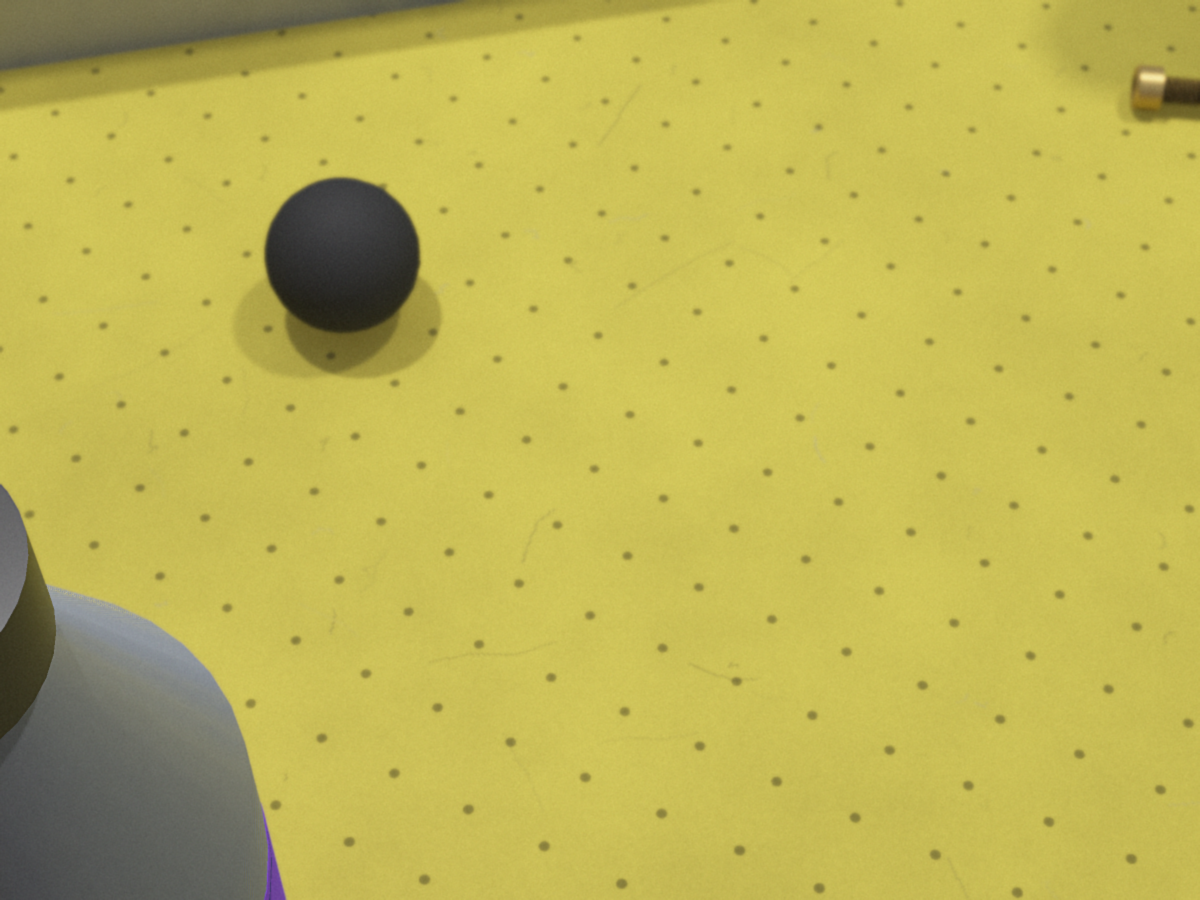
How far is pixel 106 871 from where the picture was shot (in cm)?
21.7

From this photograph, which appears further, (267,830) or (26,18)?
(26,18)

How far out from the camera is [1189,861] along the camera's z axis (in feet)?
1.153

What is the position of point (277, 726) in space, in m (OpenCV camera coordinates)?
(-0.054, 0.046, 0.366)

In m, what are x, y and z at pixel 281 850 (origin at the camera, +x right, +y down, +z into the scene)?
(-0.051, 0.064, 0.352)

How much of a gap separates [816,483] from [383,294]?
86mm

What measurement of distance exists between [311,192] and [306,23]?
0.264 ft

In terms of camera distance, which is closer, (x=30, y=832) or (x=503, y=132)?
(x=30, y=832)

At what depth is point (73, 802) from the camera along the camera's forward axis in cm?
21.3

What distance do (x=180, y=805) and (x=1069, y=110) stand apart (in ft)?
0.943

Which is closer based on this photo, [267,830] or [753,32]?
[267,830]

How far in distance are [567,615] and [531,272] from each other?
7.9 cm

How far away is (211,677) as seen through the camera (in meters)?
0.245

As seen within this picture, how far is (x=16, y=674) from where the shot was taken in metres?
0.200

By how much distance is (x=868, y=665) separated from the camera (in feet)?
1.224

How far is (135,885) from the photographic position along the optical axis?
220mm

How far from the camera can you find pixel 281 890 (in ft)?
0.863
